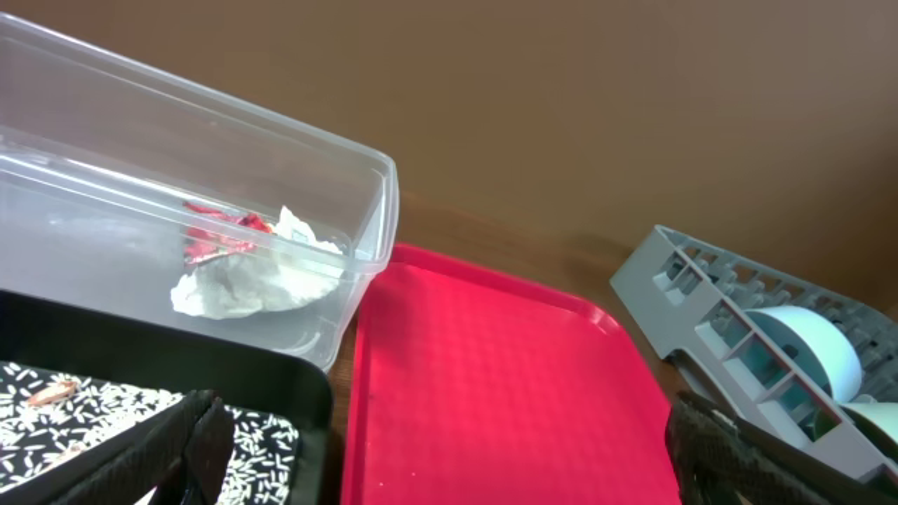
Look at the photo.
> from the fingertips, is the black tray at pixel 66,338 under 0.4 m away
Answer yes or no.
Yes
> Fingertips: closer than 0.1 m to the red serving tray at pixel 510,408? Answer yes or no.
No
